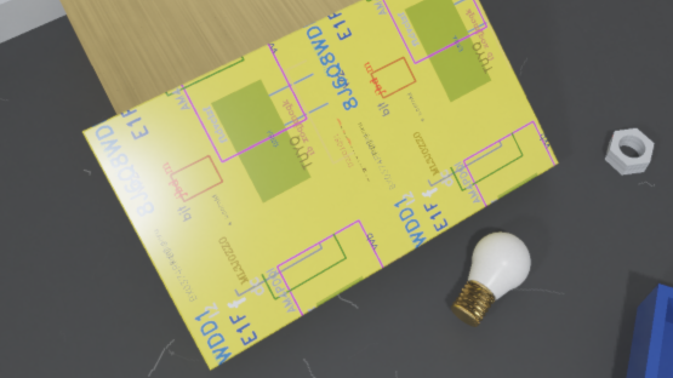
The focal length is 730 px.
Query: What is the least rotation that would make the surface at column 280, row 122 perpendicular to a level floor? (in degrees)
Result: ~58°
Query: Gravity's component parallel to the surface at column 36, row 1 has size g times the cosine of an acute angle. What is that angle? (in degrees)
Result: ~0°
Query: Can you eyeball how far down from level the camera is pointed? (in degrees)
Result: ~63°
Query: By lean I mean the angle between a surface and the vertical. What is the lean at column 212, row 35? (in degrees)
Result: ~90°
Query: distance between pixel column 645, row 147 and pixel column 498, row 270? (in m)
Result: ~0.086m
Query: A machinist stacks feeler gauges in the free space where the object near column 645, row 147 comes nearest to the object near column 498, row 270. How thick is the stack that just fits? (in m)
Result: ~0.057m
